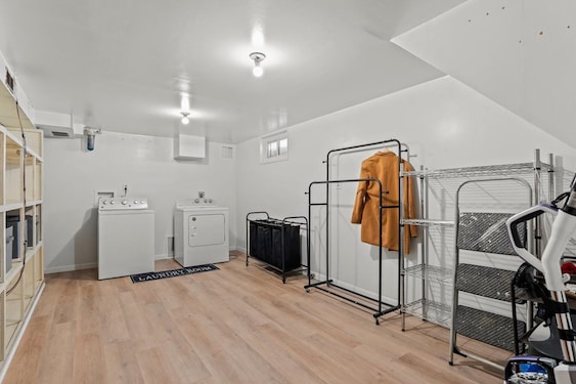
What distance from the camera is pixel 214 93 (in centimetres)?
305

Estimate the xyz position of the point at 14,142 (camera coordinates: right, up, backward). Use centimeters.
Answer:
(-204, 37, -225)

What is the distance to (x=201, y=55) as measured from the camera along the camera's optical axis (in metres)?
2.21

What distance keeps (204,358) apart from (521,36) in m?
2.64

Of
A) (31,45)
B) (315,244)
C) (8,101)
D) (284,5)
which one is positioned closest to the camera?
(284,5)

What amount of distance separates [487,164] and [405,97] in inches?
38.6

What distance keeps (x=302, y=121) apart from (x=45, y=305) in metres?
3.55

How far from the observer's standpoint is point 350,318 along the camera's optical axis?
2.68 meters

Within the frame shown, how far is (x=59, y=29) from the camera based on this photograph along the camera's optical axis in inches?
72.8

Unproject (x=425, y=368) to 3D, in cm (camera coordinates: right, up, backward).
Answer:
(89, -114, -194)

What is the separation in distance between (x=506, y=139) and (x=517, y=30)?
36.6 inches

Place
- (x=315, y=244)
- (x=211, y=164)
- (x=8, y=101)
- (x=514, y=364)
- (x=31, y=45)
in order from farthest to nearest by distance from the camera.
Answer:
1. (x=211, y=164)
2. (x=315, y=244)
3. (x=8, y=101)
4. (x=31, y=45)
5. (x=514, y=364)

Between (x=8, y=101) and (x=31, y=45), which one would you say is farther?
(x=8, y=101)

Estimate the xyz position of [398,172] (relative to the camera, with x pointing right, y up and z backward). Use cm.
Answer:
(103, 18, -281)

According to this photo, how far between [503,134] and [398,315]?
1754 mm

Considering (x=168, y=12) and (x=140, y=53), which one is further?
(x=140, y=53)

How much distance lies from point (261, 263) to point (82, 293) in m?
2.32

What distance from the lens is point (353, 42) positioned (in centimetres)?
203

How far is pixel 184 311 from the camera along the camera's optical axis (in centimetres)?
286

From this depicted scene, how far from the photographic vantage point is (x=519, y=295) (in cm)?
160

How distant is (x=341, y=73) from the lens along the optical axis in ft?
8.33

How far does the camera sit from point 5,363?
193cm

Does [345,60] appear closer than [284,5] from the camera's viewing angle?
No
